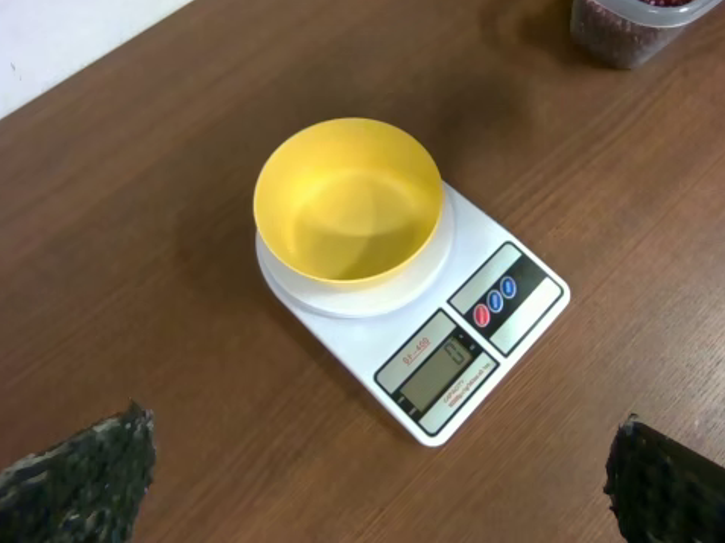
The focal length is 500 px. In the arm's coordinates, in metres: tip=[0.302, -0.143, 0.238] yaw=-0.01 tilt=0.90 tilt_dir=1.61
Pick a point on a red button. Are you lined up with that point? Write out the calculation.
Red button: at (481, 314)
Spot straight below the gripper: (409, 485)
Error right in the picture ≈ 0.051 m
Error up in the picture ≈ 0.110 m
Picture right, in the arm's axes = (cos(yaw), sin(yaw)) = (cos(-0.01), sin(-0.01)) = (1.000, -0.010)
Picture up, in the arm's axes = (-sin(yaw), cos(yaw)) = (0.010, 1.000)
Move = error right × picture right + error up × picture up = 0.051 × (1.000, -0.010) + 0.110 × (0.010, 1.000) = (0.052, 0.109) m
Target = tip + move = (0.302, -0.143) + (0.052, 0.109) = (0.354, -0.034) m
Length of the move = √(0.052² + 0.109²) = 0.121 m
Lined up (within 0.02 m)? 0.121 ≥ 0.02, so no
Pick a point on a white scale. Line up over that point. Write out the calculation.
White scale: at (429, 335)
Spot straight below the gripper: (409, 485)
Error right in the picture ≈ 0.014 m
Error up in the picture ≈ 0.093 m
Picture right, in the arm's axes = (cos(yaw), sin(yaw)) = (cos(-0.01), sin(-0.01)) = (1.000, -0.010)
Picture up, in the arm's axes = (-sin(yaw), cos(yaw)) = (0.010, 1.000)
Move = error right × picture right + error up × picture up = 0.014 × (1.000, -0.010) + 0.093 × (0.010, 1.000) = (0.015, 0.093) m
Target = tip + move = (0.302, -0.143) + (0.015, 0.093) = (0.317, -0.050) m
Length of the move = √(0.015² + 0.093²) = 0.094 m
Lined up to begin with (within 0.02 m)? 0.094 ≥ 0.02, so no
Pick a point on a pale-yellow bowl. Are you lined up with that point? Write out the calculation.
Pale-yellow bowl: at (348, 198)
Spot straight below the gripper: (409, 485)
Error right in the picture ≈ -0.042 m
Error up in the picture ≈ 0.189 m
Picture right, in the arm's axes = (cos(yaw), sin(yaw)) = (cos(-0.01), sin(-0.01)) = (1.000, -0.010)
Picture up, in the arm's axes = (-sin(yaw), cos(yaw)) = (0.010, 1.000)
Move = error right × picture right + error up × picture up = -0.042 × (1.000, -0.010) + 0.189 × (0.010, 1.000) = (-0.040, 0.189) m
Target = tip + move = (0.302, -0.143) + (-0.040, 0.189) = (0.262, 0.046) m
Length of the move = √((-0.040)² + 0.189²) = 0.193 m
Lined up (within 0.02 m)? 0.193 ≥ 0.02, so no
